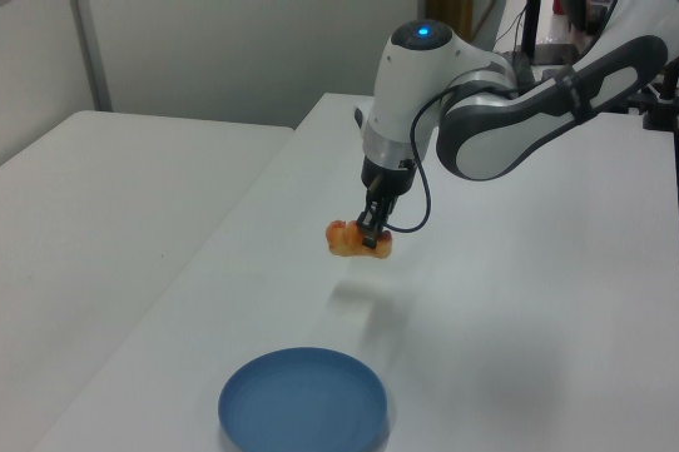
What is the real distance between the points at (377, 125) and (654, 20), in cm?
33.2
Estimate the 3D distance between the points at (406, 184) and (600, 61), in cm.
30.9
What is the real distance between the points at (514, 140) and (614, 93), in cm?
11.4
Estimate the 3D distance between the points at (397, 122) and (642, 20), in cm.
29.2
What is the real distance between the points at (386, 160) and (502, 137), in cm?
18.3
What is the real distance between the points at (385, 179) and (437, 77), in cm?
17.0
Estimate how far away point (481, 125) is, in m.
0.87
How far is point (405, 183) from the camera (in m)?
1.05
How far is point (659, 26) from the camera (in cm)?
80.5
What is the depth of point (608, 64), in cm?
81.7
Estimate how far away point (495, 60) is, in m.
0.94
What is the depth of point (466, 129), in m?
0.88
